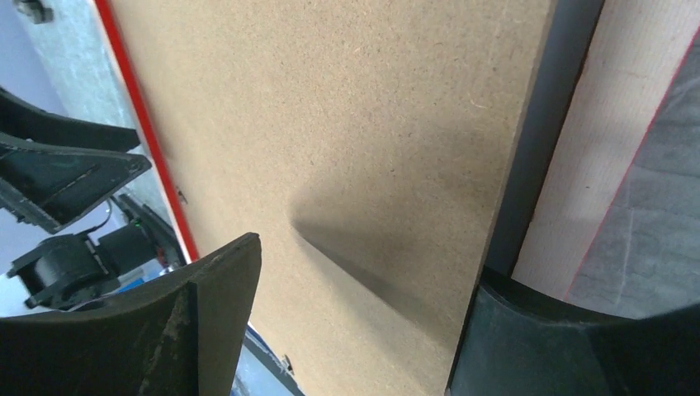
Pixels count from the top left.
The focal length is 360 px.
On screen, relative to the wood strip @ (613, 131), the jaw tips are lower.
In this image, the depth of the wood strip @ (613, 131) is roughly 8.5 centimetres.
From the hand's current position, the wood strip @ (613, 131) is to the right.
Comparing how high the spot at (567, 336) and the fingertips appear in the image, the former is lower.
